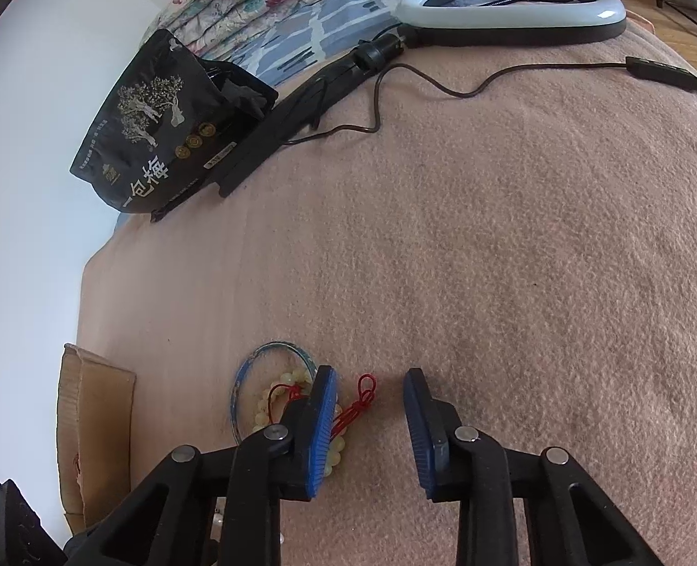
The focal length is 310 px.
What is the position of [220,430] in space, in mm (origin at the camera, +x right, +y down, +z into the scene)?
(-81, 91, 166)

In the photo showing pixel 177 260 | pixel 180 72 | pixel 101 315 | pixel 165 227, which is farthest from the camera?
pixel 101 315

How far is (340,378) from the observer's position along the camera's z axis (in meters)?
0.14

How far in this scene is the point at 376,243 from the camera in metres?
0.16

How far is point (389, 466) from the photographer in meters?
0.11

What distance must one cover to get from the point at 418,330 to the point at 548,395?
0.06 metres

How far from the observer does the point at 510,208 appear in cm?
12.6

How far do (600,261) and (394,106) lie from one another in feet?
0.56

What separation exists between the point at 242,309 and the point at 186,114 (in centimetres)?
18.4

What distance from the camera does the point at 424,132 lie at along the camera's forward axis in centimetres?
17.0

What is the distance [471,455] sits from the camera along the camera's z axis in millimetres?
65

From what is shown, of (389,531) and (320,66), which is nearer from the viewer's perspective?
(389,531)

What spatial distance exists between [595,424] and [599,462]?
0.02 m

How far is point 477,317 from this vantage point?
0.12 metres

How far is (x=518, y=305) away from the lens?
0.11m

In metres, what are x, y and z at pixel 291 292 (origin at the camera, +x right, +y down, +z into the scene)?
(-0.033, 0.005, 0.174)

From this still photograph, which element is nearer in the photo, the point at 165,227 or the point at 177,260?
the point at 177,260
